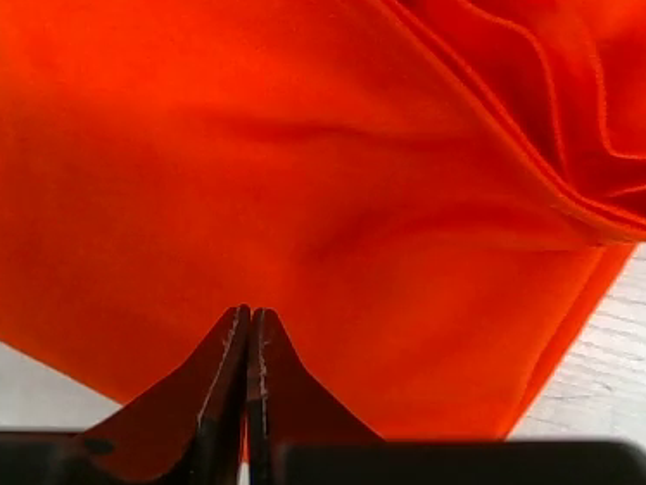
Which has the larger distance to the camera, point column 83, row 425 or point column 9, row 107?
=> Point column 83, row 425
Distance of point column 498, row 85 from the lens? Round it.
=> Around 17 cm
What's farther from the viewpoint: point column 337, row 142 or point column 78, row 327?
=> Point column 78, row 327
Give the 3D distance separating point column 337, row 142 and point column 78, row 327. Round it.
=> Around 11 cm
